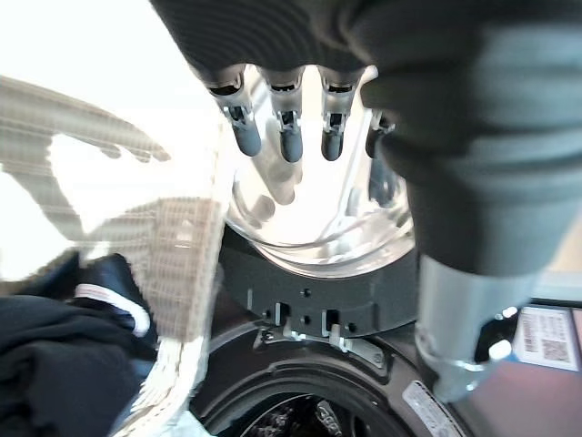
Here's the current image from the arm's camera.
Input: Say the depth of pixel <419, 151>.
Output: Pixel <419, 151> sits about 6.0 cm away.
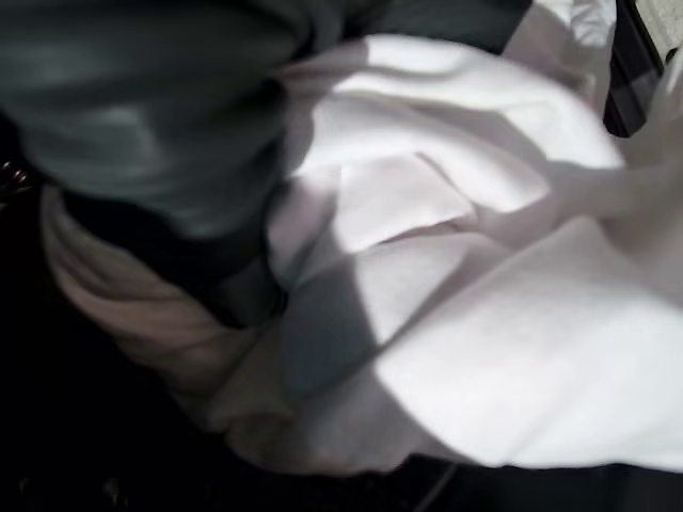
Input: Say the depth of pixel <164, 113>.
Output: Pixel <164, 113> sits about 5.9 cm away.
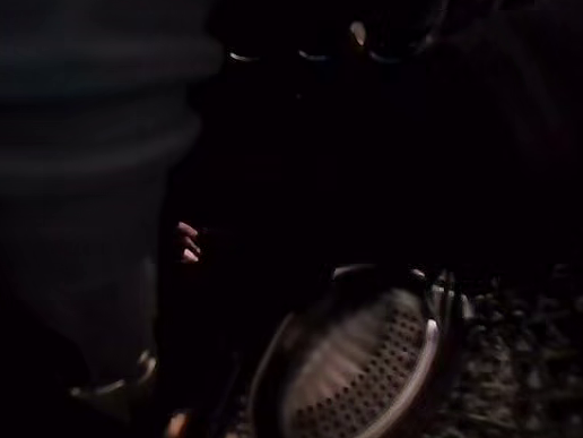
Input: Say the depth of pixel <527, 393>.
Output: Pixel <527, 393> sits about 11.8 cm away.
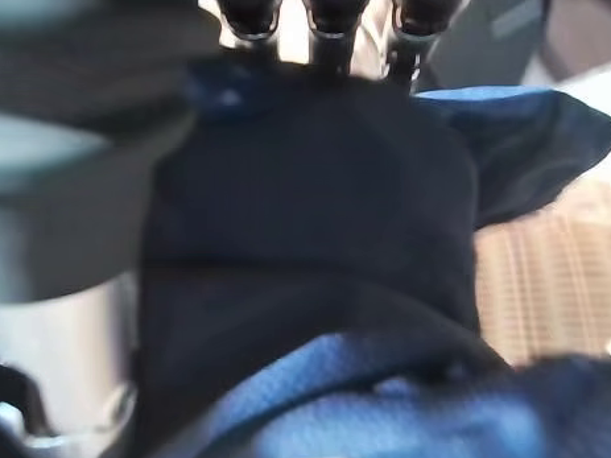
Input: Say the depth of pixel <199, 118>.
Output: Pixel <199, 118> sits about 10.9 cm away.
